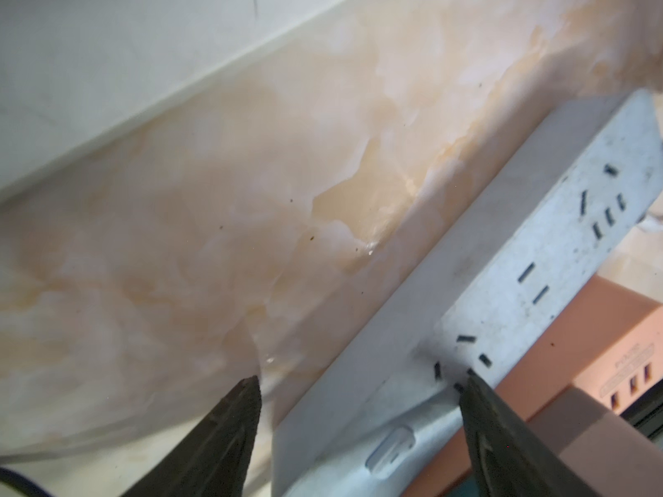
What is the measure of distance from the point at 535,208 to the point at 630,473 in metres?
0.08

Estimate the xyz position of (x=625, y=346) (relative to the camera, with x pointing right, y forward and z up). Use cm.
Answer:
(12.7, 11.0, -4.0)

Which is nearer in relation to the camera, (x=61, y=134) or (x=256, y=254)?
(x=61, y=134)

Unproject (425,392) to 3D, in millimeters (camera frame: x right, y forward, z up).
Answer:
(31, 89, -44)

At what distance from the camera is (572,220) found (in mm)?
84

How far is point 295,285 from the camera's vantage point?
0.10 m

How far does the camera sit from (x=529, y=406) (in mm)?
107

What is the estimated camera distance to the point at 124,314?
0.286 feet

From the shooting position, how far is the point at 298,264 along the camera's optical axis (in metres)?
0.10

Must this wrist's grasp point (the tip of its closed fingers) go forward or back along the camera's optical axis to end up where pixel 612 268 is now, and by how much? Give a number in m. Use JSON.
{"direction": "forward", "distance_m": 0.042}

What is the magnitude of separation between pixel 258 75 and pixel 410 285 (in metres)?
0.08

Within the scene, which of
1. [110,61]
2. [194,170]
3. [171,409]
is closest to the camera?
[110,61]

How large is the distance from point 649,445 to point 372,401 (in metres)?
0.09

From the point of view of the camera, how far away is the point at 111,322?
0.09 meters

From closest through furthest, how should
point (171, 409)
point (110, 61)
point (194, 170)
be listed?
1. point (110, 61)
2. point (194, 170)
3. point (171, 409)

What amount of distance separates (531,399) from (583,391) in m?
0.02

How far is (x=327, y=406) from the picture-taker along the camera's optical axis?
9.6 centimetres

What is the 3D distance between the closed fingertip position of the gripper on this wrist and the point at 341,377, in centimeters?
0.8

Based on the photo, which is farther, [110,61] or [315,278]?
[315,278]

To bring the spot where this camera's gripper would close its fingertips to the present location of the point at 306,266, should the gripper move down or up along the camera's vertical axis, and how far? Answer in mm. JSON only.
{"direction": "up", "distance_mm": 42}

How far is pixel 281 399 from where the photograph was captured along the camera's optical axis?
110 mm

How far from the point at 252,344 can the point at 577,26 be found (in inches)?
6.28

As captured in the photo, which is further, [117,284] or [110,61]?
[117,284]

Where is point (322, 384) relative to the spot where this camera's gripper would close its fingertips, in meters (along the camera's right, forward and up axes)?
(-0.012, 0.009, 0.001)

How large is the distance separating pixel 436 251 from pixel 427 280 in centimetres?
1.3

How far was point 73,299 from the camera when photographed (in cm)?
8.3

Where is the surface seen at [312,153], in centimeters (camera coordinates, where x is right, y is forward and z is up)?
(-0.5, 8.5, 2.7)
